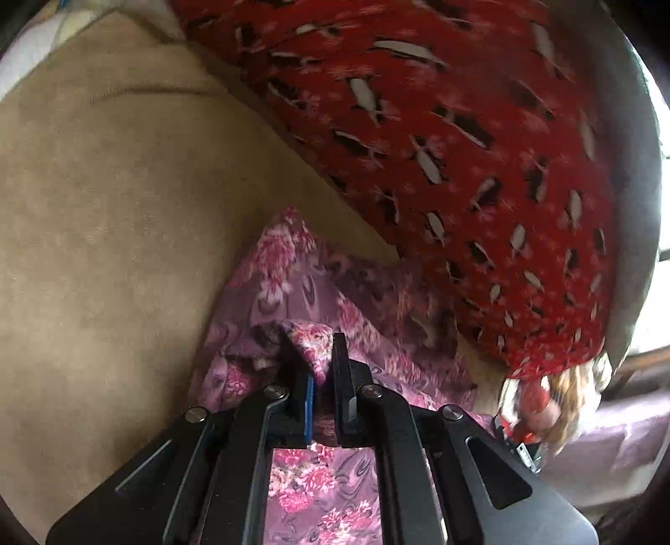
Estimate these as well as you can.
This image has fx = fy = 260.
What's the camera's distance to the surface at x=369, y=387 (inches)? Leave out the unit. 3.2
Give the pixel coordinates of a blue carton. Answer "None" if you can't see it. None
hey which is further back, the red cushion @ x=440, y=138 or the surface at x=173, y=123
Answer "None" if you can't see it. red cushion @ x=440, y=138
